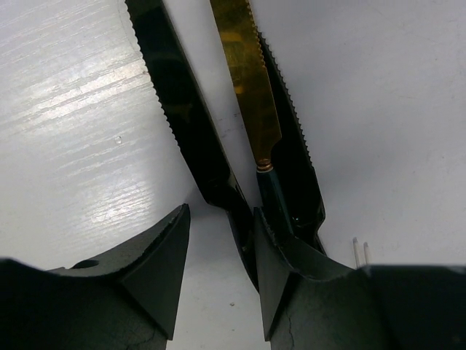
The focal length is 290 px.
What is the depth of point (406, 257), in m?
0.178
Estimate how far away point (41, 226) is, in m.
0.147
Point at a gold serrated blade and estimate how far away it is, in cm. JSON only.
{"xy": [231, 14], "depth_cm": 11.3}
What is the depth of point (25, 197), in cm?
14.0
